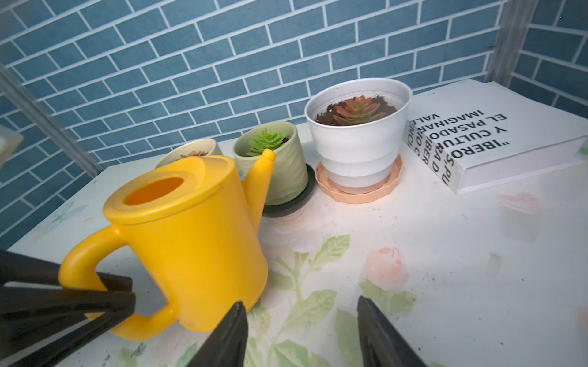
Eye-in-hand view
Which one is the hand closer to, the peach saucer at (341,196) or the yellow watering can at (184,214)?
The yellow watering can
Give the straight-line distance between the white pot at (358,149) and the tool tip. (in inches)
7.6 inches
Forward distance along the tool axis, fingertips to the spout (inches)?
4.7 inches
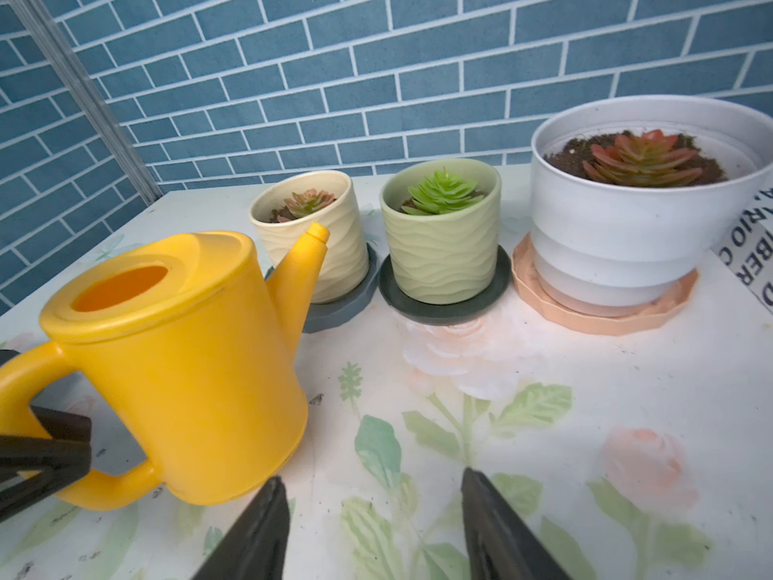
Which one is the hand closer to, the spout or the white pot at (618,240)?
The spout
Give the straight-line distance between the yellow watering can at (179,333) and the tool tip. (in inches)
3.8 inches
